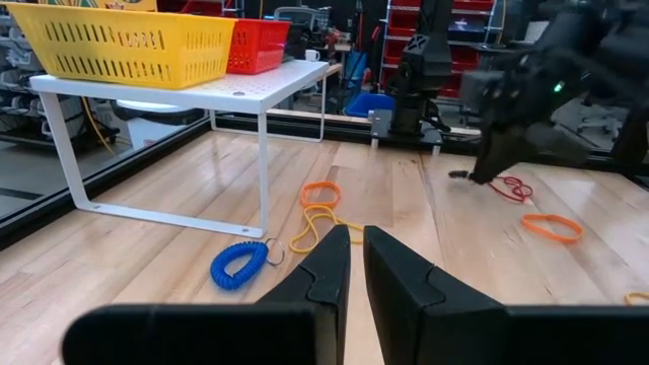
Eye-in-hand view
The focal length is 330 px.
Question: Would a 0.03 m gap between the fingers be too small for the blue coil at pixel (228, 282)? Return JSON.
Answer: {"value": true}

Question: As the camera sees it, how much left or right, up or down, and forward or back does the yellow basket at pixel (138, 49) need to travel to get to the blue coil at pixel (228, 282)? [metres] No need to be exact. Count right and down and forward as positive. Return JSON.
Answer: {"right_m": 0.07, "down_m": 0.18, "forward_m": 0.00}

